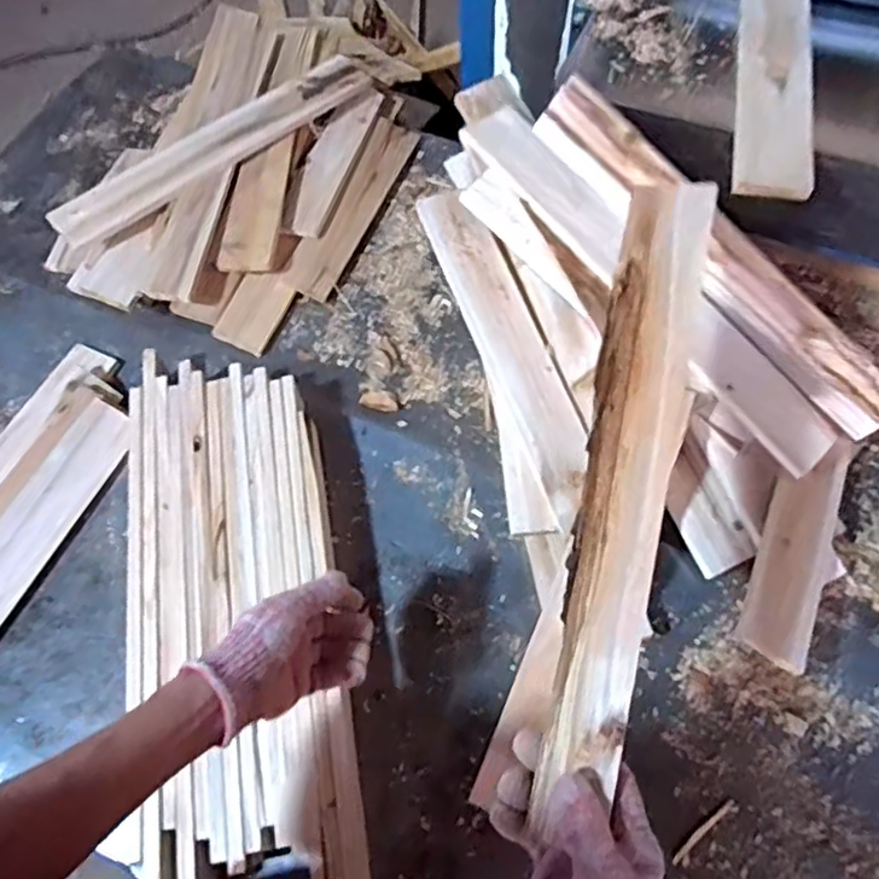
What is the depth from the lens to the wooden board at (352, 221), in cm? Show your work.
Edges: (399, 126), (299, 293)
Real size across the view ≈ 27.8 cm
Size in the image = √((399 - 299)² + (293 - 126)²) = 195 px
Focal length ≈ 710 px
Depth = focal length · real size / size in the image = 710 · 27.8 / 195 = 101.2 cm
